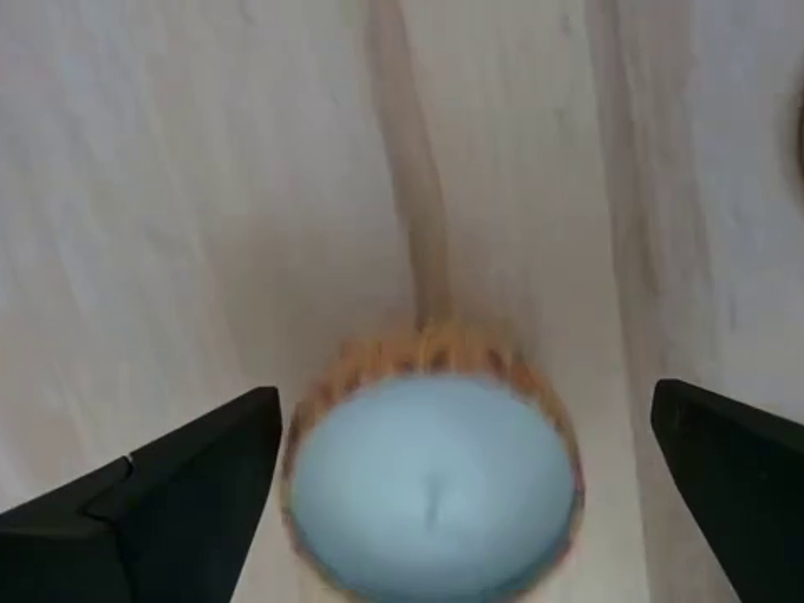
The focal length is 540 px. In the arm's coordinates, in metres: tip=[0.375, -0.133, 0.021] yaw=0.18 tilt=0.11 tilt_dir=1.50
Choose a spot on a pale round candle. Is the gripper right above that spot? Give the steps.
Pale round candle: pixel (431, 486)
Spot straight below the gripper: (463, 401)
Offset right in the picture ~ -0.007 m
Offset up in the picture ~ -0.015 m
Picture right, in the arm's axes = (cos(yaw), sin(yaw)) = (cos(0.18), sin(0.18)) = (0.984, 0.179)
Picture up, in the arm's axes = (-sin(yaw), cos(yaw)) = (-0.179, 0.984)
Move = offset right * picture right + offset up * picture up = -0.007 * (0.984, 0.179) + (-0.015) * (-0.179, 0.984) = (-0.004, -0.016) m
New position = tip + move = (0.375, -0.133) + (-0.004, -0.016) = (0.371, -0.149) m
Distance to move = sqrt((-0.004)**2 + (-0.016)**2) = 0.016 m
Lined up (within 0.02 m)? 0.016 < 0.02, so yes
